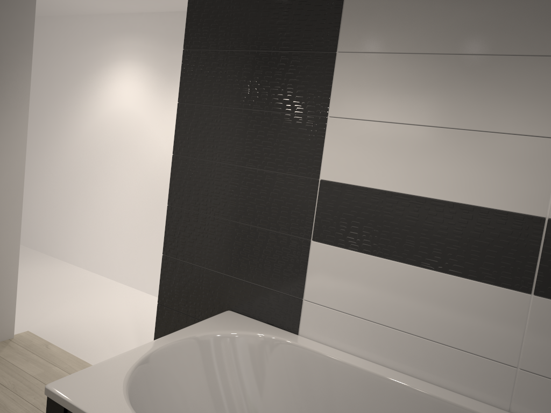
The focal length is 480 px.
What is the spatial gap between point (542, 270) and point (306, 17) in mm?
1404

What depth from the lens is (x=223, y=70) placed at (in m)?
2.39

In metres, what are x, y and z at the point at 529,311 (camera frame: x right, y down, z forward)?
(0.92, 0.44, 1.72)

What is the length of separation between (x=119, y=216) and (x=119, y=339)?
1445 mm

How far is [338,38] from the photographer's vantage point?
81.4 inches

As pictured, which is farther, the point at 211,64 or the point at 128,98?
the point at 128,98

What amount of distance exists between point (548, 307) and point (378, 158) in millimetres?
822

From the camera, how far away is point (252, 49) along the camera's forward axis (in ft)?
7.53

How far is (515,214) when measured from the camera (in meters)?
1.73

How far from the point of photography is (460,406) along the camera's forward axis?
5.79ft

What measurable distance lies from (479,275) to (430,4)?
1062mm

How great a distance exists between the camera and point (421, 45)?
1.88 metres

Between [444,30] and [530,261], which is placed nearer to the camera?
[530,261]

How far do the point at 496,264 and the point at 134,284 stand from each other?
3.51m

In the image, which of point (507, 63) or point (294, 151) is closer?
point (507, 63)

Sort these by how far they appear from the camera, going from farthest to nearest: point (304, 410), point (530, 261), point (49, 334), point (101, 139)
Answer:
point (101, 139) > point (49, 334) > point (304, 410) > point (530, 261)

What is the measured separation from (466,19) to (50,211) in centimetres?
465

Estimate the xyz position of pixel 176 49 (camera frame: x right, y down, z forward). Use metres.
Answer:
(-0.85, -1.22, 4.12)

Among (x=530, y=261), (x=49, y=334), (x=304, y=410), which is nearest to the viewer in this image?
(x=530, y=261)

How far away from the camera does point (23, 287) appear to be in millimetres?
4173

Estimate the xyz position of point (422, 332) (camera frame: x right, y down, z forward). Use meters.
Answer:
(0.59, 0.57, 1.92)

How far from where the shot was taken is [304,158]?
2.17 meters

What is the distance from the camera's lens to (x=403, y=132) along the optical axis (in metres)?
1.93
